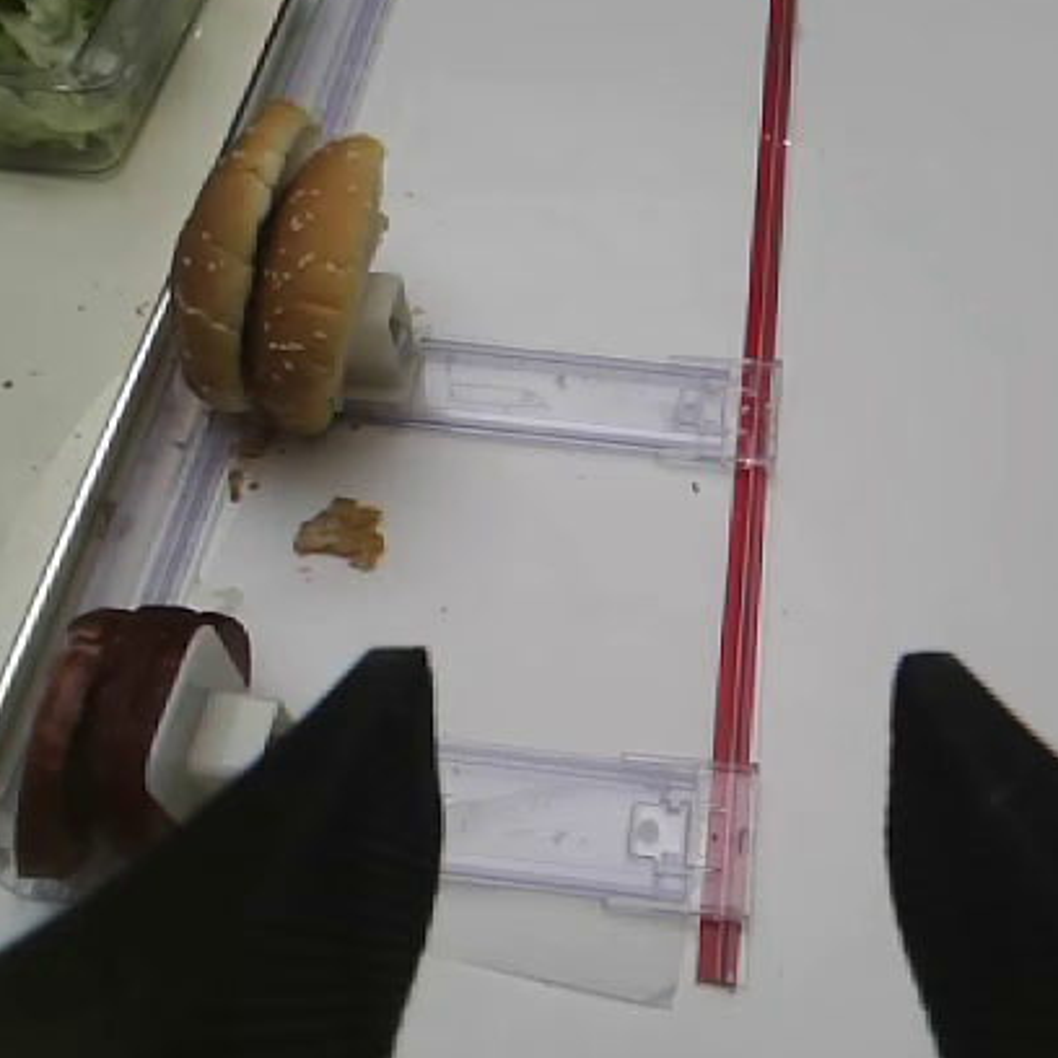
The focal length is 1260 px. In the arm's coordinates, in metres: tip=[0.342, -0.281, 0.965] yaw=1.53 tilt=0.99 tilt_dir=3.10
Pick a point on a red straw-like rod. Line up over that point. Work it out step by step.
Red straw-like rod: pixel (748, 439)
Spot straight below the gripper: (646, 1032)
Gap right in the image ~ 0.029 m
Gap up in the image ~ 0.164 m
Image right, in the arm's axes = (cos(yaw), sin(yaw)) = (cos(1.53), sin(1.53)) = (0.041, 0.999)
Image up, in the arm's axes = (-sin(yaw), cos(yaw)) = (-0.999, 0.041)
Move = gap right * image right + gap up * image up = 0.029 * (0.041, 0.999) + 0.164 * (-0.999, 0.041) = (-0.163, 0.036) m
Target = tip + move = (0.342, -0.281) + (-0.163, 0.036) = (0.179, -0.245) m
Distance to move = sqrt((-0.163)**2 + 0.036**2) = 0.167 m
Lined up before moving (within 0.02 m)? 0.167 >= 0.02, so no
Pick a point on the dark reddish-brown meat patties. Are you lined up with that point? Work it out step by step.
Dark reddish-brown meat patties: pixel (110, 711)
Spot straight below the gripper: (646, 1032)
Gap right in the image ~ -0.118 m
Gap up in the image ~ 0.054 m
Image right, in the arm's axes = (cos(yaw), sin(yaw)) = (cos(1.53), sin(1.53)) = (0.041, 0.999)
Image up, in the arm's axes = (-sin(yaw), cos(yaw)) = (-0.999, 0.041)
Move = gap right * image right + gap up * image up = -0.118 * (0.041, 0.999) + 0.054 * (-0.999, 0.041) = (-0.059, -0.116) m
Target = tip + move = (0.342, -0.281) + (-0.059, -0.116) = (0.283, -0.397) m
Distance to move = sqrt((-0.059)**2 + (-0.116)**2) = 0.130 m
Lined up (within 0.02 m)? 0.130 >= 0.02, so no
